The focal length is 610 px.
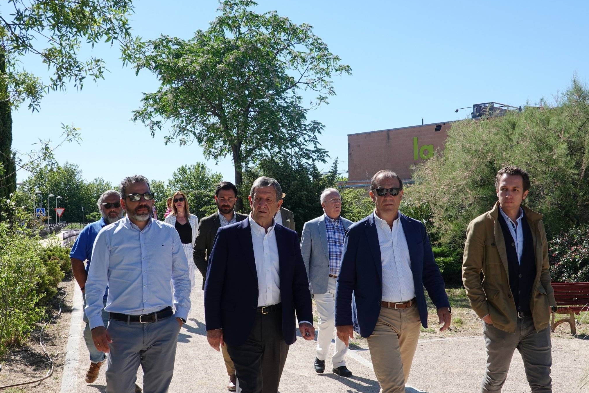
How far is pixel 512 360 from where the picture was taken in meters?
8.10

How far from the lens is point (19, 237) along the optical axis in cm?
805

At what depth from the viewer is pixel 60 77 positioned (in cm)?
694

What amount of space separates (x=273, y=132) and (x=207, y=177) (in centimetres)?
4529

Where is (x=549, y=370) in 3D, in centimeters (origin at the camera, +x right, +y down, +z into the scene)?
(189, 129, 455)

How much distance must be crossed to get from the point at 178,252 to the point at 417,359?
15.1ft

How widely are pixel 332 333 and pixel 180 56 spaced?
2831 cm

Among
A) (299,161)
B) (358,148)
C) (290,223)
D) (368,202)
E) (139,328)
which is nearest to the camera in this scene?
(139,328)

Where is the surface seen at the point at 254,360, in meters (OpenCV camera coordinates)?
(-0.28, 1.14, 4.24)

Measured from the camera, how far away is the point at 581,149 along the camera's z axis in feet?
52.1

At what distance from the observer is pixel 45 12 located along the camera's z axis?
6.39m

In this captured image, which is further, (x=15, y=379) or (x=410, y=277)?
(x=15, y=379)

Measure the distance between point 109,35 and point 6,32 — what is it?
1.11m

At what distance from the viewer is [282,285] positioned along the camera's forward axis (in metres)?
4.41

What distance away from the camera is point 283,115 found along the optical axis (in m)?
33.4

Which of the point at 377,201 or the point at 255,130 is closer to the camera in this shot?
the point at 377,201

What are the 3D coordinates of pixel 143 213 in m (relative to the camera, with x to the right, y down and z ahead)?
(-1.07, 0.12, 4.36)

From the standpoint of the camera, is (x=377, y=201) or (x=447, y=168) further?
(x=447, y=168)

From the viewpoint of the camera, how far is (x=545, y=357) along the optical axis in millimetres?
4459

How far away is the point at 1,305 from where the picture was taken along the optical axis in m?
6.61

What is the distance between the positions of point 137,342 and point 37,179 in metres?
4.13

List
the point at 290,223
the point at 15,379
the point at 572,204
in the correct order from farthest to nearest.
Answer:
the point at 572,204 → the point at 290,223 → the point at 15,379

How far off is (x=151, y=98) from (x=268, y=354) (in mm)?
33014
